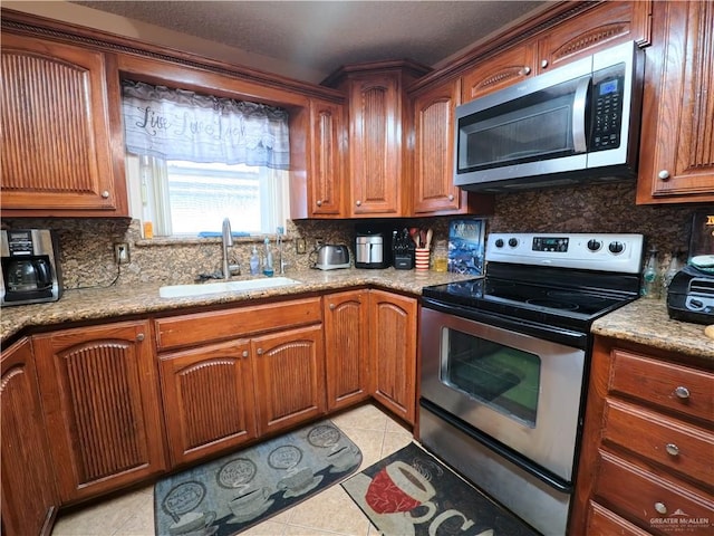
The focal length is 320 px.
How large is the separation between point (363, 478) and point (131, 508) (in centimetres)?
103

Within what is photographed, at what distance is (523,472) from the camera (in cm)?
128

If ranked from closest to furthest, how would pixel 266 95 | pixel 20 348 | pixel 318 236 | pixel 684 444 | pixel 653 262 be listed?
1. pixel 684 444
2. pixel 20 348
3. pixel 653 262
4. pixel 266 95
5. pixel 318 236

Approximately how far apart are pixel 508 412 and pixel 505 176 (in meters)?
1.05

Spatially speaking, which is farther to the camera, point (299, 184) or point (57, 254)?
point (299, 184)

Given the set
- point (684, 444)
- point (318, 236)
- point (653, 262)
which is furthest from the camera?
point (318, 236)

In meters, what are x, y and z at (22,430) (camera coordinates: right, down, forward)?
(-1.13, 0.55, 1.09)

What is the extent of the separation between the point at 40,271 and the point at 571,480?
227 centimetres

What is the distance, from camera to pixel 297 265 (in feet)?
7.97

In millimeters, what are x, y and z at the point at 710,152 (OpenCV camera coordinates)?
(1191, -389, 1091)

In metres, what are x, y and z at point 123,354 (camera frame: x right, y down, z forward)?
(-0.99, 0.37, 1.37)

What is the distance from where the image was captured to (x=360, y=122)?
214cm

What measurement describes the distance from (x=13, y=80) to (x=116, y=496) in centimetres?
185

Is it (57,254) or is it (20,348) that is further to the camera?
(57,254)

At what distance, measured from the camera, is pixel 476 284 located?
176 centimetres

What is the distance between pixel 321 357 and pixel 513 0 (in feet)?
7.30

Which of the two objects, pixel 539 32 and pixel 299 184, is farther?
pixel 299 184

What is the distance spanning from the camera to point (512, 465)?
1317 mm

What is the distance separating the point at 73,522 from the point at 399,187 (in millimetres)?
2292

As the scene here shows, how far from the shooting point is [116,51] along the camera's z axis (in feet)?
5.08

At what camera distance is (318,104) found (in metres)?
2.13

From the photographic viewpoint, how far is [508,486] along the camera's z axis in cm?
134

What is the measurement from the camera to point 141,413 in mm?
1436
